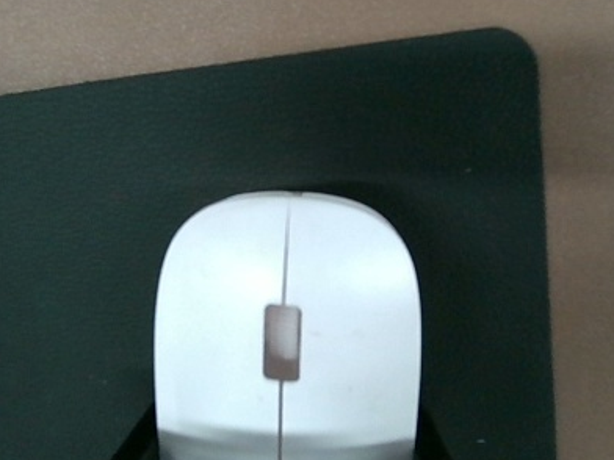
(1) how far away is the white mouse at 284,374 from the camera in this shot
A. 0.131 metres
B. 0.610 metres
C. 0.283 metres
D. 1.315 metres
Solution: A
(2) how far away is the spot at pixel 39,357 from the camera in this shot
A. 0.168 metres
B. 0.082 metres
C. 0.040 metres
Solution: A
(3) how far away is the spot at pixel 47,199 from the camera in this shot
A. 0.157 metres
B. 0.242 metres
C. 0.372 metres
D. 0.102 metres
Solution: A
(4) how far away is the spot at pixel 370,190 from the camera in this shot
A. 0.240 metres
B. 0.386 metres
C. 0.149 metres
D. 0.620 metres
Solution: C
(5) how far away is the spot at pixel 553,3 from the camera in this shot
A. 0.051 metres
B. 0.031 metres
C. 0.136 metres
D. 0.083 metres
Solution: C
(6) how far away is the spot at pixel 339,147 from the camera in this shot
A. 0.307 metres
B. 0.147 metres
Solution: B
